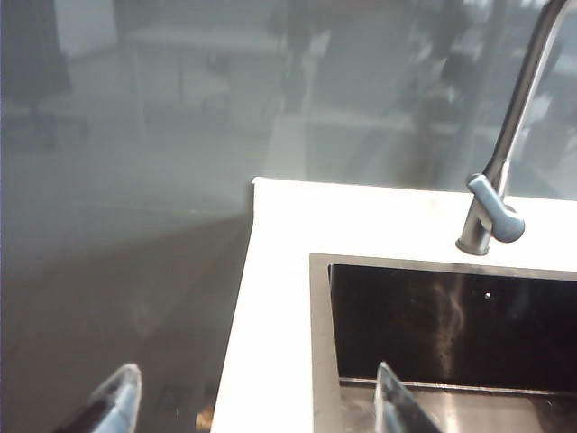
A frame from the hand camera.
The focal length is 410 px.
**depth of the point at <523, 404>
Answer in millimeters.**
I'd estimate 598 millimeters.

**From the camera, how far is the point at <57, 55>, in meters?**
The point at <57, 55> sits about 0.552 meters away.

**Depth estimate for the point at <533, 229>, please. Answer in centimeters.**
About 67.2 centimeters from the camera.

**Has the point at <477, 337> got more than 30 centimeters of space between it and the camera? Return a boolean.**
true

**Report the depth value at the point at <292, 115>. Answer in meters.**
About 0.604 meters from the camera.

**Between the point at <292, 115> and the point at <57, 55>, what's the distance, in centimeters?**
The distance is about 32.7 centimeters.

